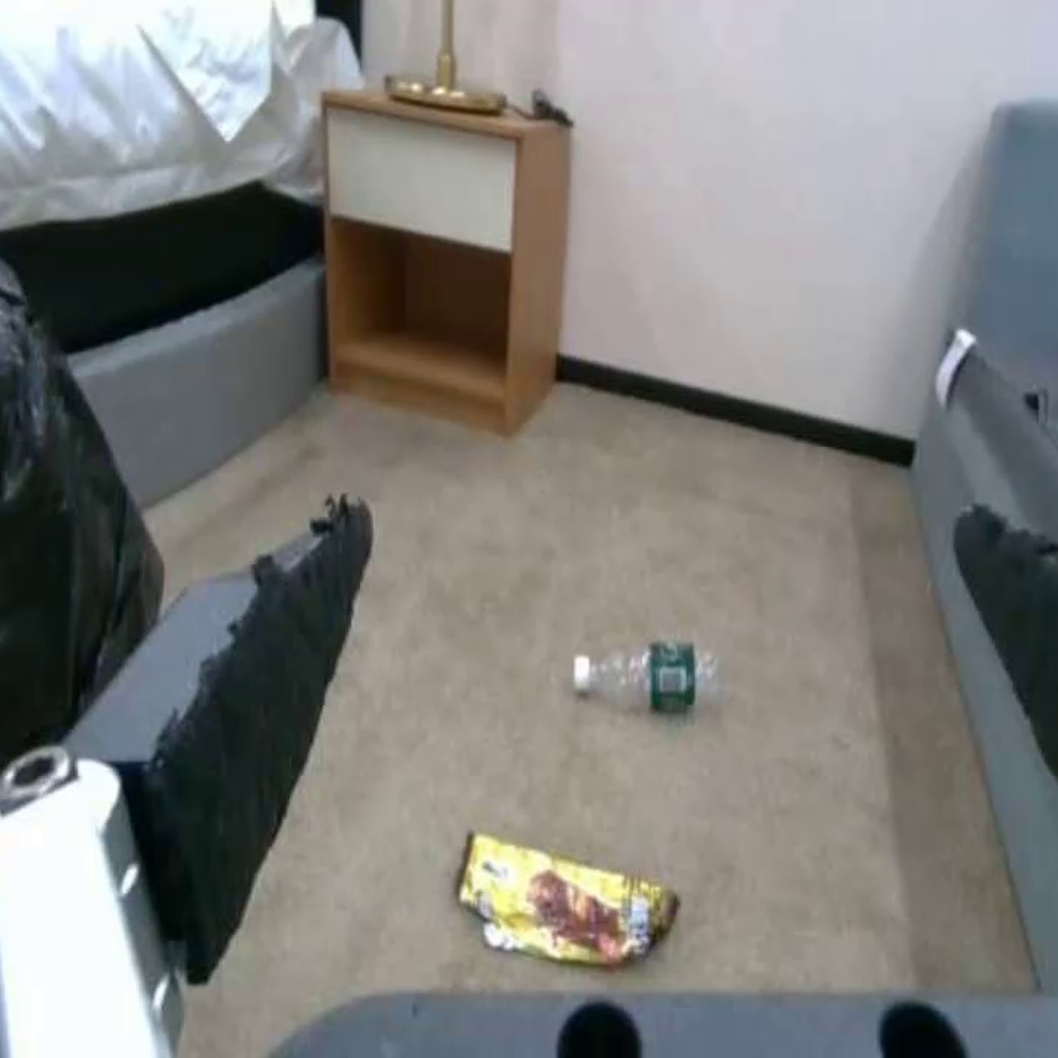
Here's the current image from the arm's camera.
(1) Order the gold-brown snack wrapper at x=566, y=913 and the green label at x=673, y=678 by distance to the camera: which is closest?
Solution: gold-brown snack wrapper
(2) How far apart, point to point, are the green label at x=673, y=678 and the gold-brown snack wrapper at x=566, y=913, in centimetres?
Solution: 27.6
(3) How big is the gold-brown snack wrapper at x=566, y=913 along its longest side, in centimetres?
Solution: 18.8
